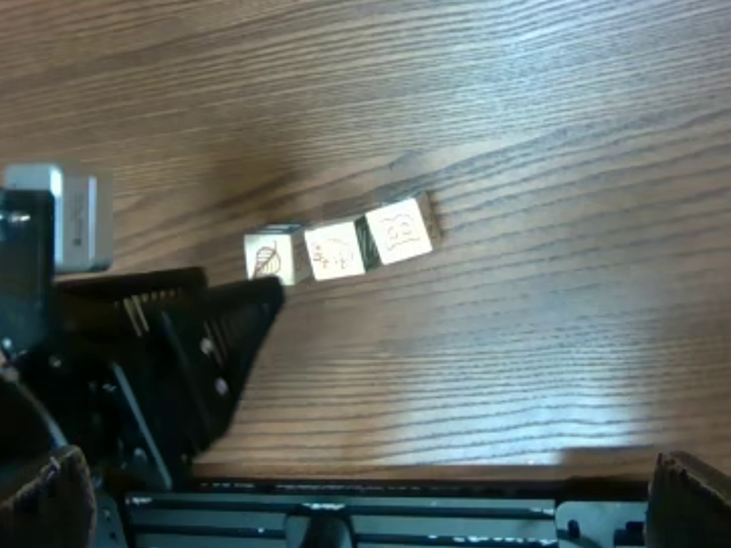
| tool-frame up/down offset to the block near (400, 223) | down: 0.066 metres |
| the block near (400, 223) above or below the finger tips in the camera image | above |
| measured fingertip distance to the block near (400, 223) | 0.263 metres |
